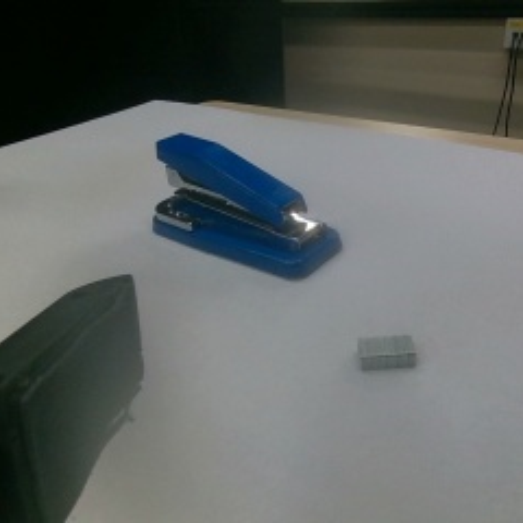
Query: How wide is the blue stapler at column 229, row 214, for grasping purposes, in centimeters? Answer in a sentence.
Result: For the blue stapler at column 229, row 214, the width is 6cm.
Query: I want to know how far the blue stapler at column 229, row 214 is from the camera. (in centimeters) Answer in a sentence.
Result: The distance between the lens and the blue stapler at column 229, row 214 is 30cm.
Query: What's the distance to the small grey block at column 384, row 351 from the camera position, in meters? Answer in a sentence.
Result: The small grey block at column 384, row 351 sits 0.21m from the camera.
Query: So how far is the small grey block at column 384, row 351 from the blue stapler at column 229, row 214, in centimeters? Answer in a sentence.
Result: As the crow flies, the small grey block at column 384, row 351 to the blue stapler at column 229, row 214 is 14cm.
